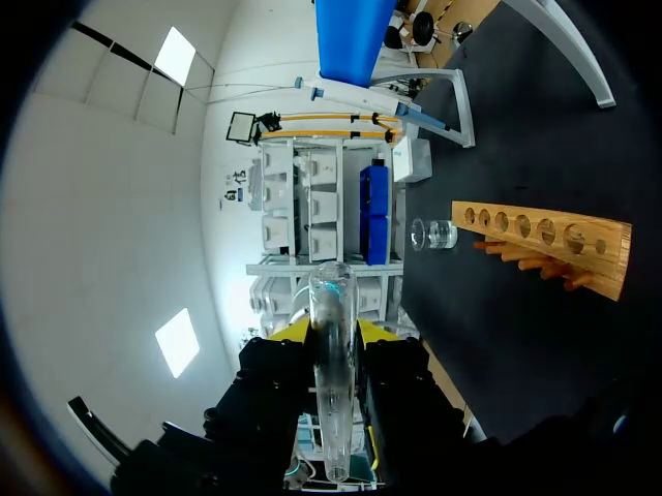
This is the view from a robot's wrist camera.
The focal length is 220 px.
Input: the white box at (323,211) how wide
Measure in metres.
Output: About 0.23 meters.
